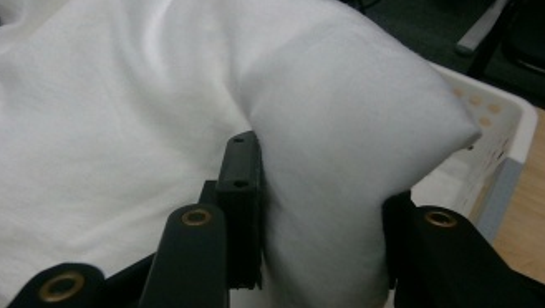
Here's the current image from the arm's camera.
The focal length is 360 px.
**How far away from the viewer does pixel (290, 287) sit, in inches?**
3.4 in

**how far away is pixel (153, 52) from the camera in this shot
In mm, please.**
118 mm

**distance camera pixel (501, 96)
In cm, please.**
28.6 cm

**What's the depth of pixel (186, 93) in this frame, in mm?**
110 mm

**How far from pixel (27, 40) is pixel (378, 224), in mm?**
124 mm

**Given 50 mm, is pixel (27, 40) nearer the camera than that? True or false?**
false

